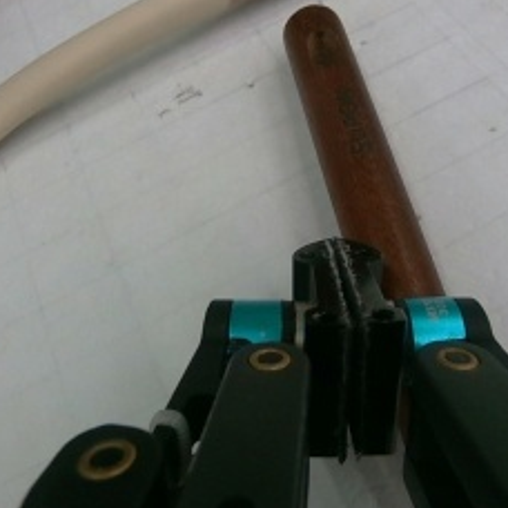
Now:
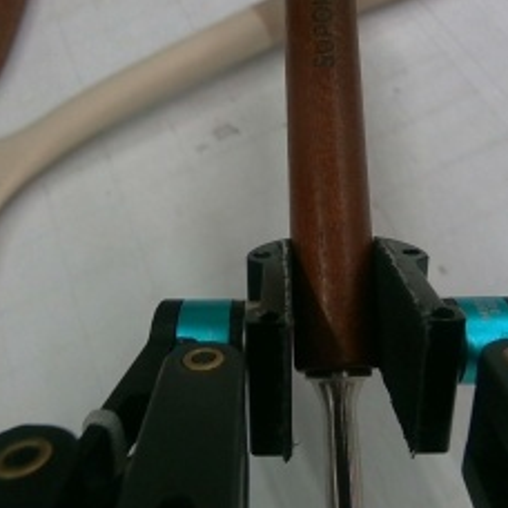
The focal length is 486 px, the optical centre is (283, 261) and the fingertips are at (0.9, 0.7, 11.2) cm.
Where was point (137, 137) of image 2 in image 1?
[97, 106]
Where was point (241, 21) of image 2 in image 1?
out of view
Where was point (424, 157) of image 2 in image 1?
[393, 106]
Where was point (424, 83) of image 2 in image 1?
[391, 34]
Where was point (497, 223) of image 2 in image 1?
[473, 168]
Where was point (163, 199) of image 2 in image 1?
[123, 165]
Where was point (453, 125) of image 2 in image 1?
[423, 73]
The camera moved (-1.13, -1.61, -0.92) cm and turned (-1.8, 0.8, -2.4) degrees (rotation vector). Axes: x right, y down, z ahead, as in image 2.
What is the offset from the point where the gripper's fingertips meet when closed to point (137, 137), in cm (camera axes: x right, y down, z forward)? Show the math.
Same point in image 1: (97, 106)
Lens distortion: small
Corrected for the turn = (97, 106) rotated by (1.8, -0.8, 2.4) degrees = (94, 80)
Parallax in y = 80 - 137 = -57 px
Pixels from centre = 80 - 261 = -181 px
Depth = (focal length · move down - pixels from centre · move ahead) / parallax = (486 · (-1.61) - (-181) · (-0.92)) / (-57) = (-782.46 - 166.52) / (-57) = -948.98 / (-57) = 16.6 cm
Right of the camera = (x - centre x) · depth / focal length = (137 - 283) · 16.6 / 486 = -5.0 cm
Down from the camera = (y - centre y) · depth / focal length = (137 - 261) · 16.6 / 486 = -4.2 cm
From the fingertips = (right, down, depth) - fingertips = (-5.0, -4.2, 16.6) - (0.9, 0.7, 11.2) = (-5.9, -4.9, 5.4) cm
Between the fingers? no
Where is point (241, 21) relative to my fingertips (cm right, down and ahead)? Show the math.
Same point in image 1: out of view, so can't triangulate
Depth ≈ 15.7 cm
Right of the camera = (x - centre x) · depth / focal length = (241 - 283) · 15.7 / 486 = -1.4 cm
Down from the camera = (y - centre y) · depth / focal length = (21 - 261) · 15.7 / 486 = -7.8 cm
From the fingertips = (right, down, depth) - fingertips = (-1.4, -7.8, 15.7) - (0.9, 0.7, 11.2) = (-2.3, -8.5, 4.5) cm
Between the fingers? no
